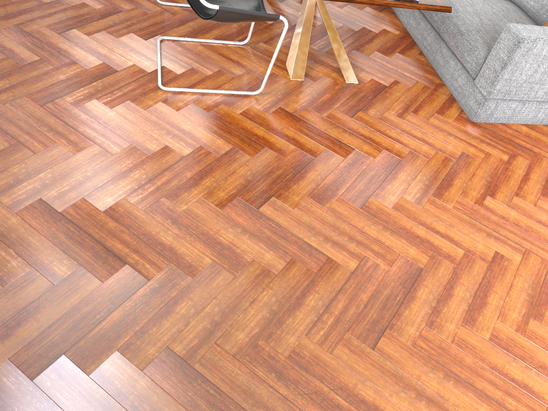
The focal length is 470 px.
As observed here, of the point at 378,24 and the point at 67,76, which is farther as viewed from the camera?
the point at 378,24

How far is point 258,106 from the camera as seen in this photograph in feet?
10.0

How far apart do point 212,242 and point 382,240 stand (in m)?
0.88

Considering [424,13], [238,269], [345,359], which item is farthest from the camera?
[424,13]

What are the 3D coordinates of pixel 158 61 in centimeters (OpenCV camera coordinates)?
(-78, -104, 318)

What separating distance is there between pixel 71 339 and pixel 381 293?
1353mm

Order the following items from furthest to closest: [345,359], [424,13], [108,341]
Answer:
1. [424,13]
2. [345,359]
3. [108,341]

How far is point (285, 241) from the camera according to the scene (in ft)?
7.68

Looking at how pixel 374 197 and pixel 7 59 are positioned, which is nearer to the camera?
pixel 374 197

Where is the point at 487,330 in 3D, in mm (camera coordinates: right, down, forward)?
(987, 532, 2191)

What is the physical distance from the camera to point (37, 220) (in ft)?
7.13

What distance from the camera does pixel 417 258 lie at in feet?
7.92

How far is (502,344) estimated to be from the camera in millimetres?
2155

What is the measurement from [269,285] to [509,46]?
222cm

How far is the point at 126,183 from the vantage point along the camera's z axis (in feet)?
7.93

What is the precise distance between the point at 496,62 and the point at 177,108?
82.5 inches

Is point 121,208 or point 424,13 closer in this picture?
point 121,208

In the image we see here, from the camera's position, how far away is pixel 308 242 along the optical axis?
2365 millimetres

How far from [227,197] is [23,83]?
57.5 inches

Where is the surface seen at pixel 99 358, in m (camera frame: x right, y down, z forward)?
(-0.66, 0.54, 1.80)

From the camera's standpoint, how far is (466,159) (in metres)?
3.06

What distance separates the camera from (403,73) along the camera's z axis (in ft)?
12.1

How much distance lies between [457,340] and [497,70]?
1920 millimetres
